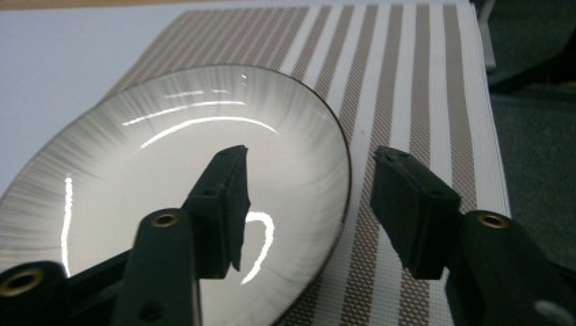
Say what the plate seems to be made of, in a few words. Glazed ceramic
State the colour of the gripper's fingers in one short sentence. The gripper's fingers are black.
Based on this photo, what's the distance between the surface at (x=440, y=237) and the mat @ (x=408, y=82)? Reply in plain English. It comes to 15.9 cm.
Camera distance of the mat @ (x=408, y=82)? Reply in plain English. Approximately 20.5 cm.
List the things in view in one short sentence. A plate, a striped placemat, a white tabletop, the gripper's two fingers and part of a dark floor are in view.
